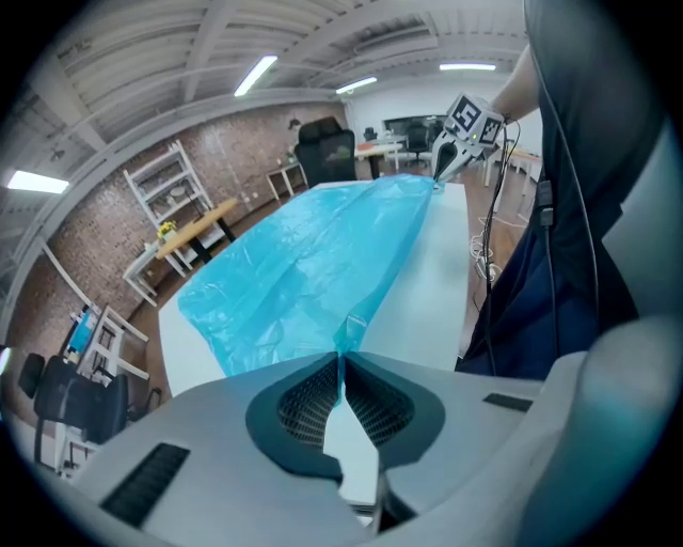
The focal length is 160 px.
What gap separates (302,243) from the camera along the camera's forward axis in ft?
1.14

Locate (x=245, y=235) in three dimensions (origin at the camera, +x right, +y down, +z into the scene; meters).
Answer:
(-0.299, -0.112, 0.482)

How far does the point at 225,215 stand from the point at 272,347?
12.929 ft

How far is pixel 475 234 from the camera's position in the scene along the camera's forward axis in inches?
51.34

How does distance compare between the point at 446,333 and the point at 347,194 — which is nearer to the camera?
the point at 446,333

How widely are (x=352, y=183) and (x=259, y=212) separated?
3.55 m

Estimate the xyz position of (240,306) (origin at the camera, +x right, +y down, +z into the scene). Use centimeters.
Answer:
(-16.7, 6.3, 25.2)

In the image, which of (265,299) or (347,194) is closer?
(265,299)

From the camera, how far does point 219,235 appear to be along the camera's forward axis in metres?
2.69

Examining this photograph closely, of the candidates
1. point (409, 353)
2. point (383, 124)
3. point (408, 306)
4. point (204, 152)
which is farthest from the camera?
point (383, 124)

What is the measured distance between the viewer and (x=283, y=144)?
11.617 feet

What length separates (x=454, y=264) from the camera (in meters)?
0.21

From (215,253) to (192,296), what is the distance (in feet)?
9.24

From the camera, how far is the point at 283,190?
4022 millimetres

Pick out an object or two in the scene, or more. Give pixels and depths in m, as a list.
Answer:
- bag (321, 251): 0.304 m

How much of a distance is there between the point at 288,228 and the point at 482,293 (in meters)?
1.34

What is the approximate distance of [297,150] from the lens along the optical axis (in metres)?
1.17

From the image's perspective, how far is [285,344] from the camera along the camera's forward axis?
0.596 feet
